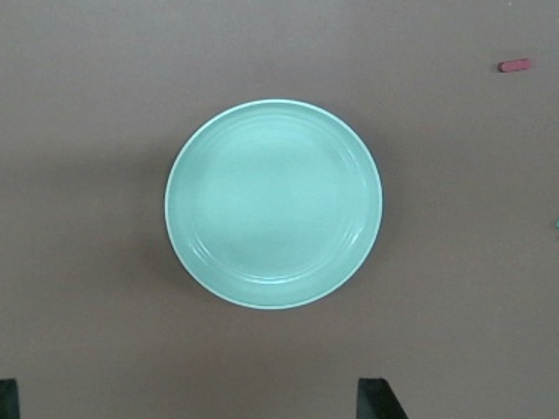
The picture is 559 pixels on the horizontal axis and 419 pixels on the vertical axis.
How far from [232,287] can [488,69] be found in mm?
310

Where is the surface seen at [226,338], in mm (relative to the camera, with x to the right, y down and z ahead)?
(-53, 127, 579)

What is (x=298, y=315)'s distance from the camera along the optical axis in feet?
1.909

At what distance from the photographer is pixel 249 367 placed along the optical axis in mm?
591

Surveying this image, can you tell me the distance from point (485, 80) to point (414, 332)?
255 millimetres

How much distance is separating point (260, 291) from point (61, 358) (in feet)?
0.693

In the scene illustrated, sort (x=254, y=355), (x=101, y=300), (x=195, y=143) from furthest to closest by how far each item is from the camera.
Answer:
(x=254, y=355), (x=101, y=300), (x=195, y=143)

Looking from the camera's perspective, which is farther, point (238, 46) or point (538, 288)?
point (538, 288)

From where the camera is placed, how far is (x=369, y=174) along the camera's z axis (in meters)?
0.529

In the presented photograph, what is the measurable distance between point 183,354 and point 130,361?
5.4cm

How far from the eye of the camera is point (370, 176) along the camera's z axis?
52.8 centimetres

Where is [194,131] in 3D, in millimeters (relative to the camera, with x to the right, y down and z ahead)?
(-78, -71, 519)

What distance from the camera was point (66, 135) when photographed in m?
0.505

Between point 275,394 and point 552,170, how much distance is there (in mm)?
350

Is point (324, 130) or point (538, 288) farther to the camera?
point (538, 288)

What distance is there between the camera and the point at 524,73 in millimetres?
544

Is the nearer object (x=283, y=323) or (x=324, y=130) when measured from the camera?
(x=324, y=130)

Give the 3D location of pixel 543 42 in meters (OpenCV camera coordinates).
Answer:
(0.239, -0.153, 0.537)

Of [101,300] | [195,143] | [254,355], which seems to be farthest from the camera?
[254,355]

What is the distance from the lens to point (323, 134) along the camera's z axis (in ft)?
1.720

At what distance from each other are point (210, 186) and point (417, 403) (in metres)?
0.317

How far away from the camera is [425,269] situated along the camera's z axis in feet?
1.920

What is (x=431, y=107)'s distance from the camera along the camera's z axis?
541 millimetres
